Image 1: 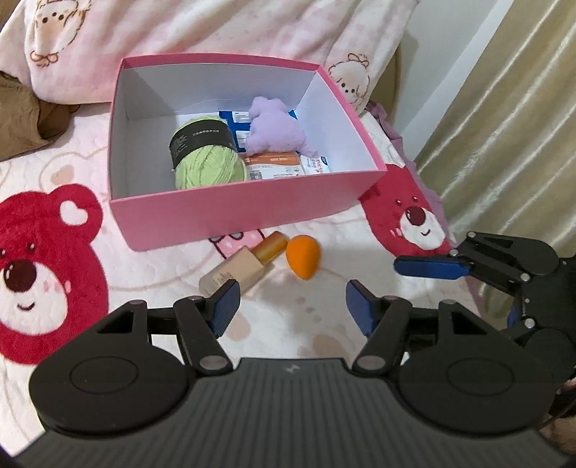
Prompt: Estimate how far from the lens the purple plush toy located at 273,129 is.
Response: 13.2 inches.

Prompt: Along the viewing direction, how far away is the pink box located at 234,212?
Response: 10.1 inches.

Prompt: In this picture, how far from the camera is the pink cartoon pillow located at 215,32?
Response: 11.3 inches.

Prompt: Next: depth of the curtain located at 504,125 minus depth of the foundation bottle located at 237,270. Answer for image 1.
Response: 9.8 inches.

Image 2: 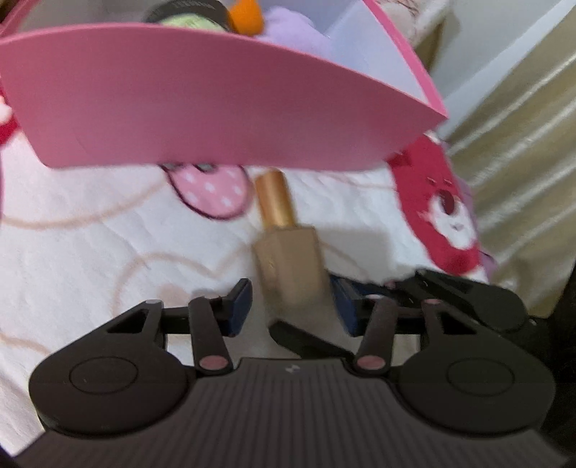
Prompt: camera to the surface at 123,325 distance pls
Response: 2.9 inches.

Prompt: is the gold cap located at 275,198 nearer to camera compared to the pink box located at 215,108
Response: No.

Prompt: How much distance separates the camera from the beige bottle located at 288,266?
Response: 6.2 inches.

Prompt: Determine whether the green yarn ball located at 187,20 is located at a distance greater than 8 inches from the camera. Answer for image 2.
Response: No.

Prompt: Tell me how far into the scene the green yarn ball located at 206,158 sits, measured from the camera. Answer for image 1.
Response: 10.1 inches.

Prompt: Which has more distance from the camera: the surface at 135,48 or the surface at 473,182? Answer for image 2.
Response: The surface at 473,182.

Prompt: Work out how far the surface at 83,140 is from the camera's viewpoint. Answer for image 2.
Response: 4.4 inches.

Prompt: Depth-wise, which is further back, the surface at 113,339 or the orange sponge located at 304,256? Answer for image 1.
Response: The orange sponge located at 304,256.

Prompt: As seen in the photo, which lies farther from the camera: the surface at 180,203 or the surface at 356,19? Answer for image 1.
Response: The surface at 356,19.

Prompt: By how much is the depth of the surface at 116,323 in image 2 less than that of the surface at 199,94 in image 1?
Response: 10.0 inches.

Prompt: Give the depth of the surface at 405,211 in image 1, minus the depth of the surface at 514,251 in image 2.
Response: -3.6 inches.

